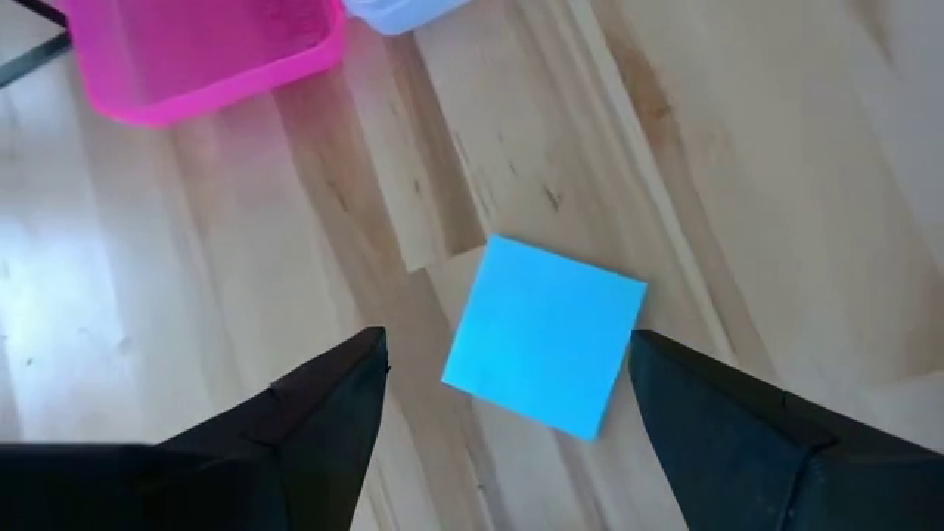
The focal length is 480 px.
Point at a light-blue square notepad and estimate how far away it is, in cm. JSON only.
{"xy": [552, 309], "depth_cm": 22.6}
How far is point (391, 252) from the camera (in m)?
0.250
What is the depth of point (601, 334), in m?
0.220
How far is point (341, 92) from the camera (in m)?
0.262
